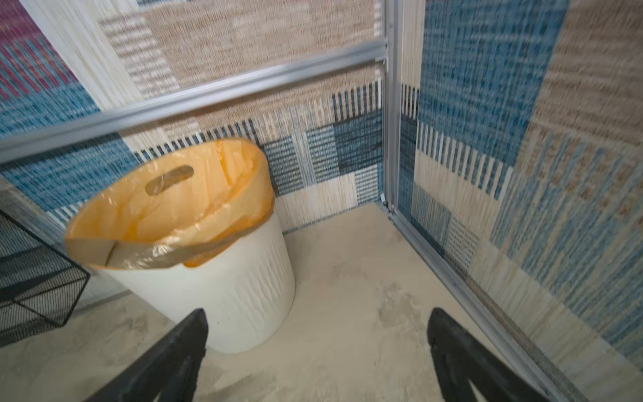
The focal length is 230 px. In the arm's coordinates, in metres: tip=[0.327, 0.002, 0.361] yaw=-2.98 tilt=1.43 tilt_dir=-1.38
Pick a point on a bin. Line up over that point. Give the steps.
Bin: at (226, 295)
Where the gripper would land: below the image
Offset right in the image ≈ -0.167 m
Offset up in the image ≈ 0.142 m
Image right, in the arm's axes = (cos(yaw), sin(yaw)) = (cos(-2.98), sin(-2.98)) = (-0.987, -0.161)
Image up, in the arm's axes = (-sin(yaw), cos(yaw)) = (0.161, -0.987)
Move = offset right × image right + offset up × image up = -0.167 × (-0.987, -0.161) + 0.142 × (0.161, -0.987) = (0.188, -0.113) m
Target = tip + move = (0.327, 0.002) + (0.188, -0.113) = (0.515, -0.111) m
Length of the move = √(0.188² + (-0.113)²) = 0.219 m
Lined up to begin with (within 0.02 m)? 0.219 ≥ 0.02, so no
